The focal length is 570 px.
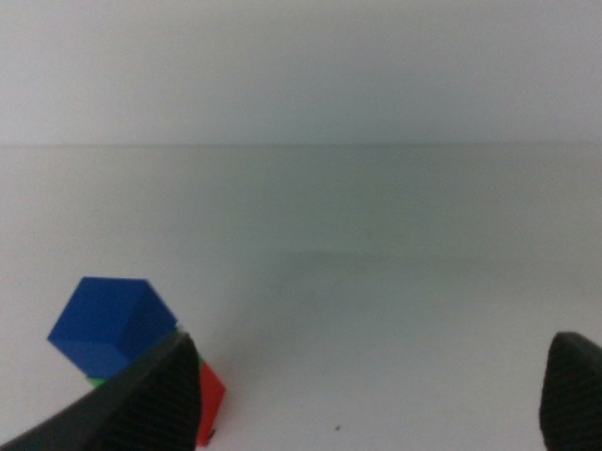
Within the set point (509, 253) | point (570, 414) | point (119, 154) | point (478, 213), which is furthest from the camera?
point (119, 154)

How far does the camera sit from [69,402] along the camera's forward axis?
0.505 m

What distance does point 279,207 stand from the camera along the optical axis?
2.058 feet

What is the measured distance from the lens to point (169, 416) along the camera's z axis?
0.337ft

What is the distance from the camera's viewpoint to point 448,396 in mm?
435

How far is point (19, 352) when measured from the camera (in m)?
0.552

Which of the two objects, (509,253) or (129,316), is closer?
(129,316)

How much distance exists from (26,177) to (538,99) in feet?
1.990

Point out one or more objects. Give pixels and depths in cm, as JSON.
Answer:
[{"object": "blue cube", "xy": [114, 322], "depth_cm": 36.5}]

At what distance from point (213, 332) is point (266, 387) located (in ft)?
0.272

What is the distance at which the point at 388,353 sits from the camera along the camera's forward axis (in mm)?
473

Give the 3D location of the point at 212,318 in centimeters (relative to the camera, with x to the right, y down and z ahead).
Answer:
(-8.3, 8.8, 54.3)

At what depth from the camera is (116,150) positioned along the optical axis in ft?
2.405

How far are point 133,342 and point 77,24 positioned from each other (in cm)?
45.1

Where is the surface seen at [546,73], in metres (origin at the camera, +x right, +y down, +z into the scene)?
(0.245, -0.152, 0.553)

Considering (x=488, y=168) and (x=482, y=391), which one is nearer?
(x=482, y=391)

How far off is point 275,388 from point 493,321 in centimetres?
19.2

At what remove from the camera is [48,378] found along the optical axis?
1.727 ft
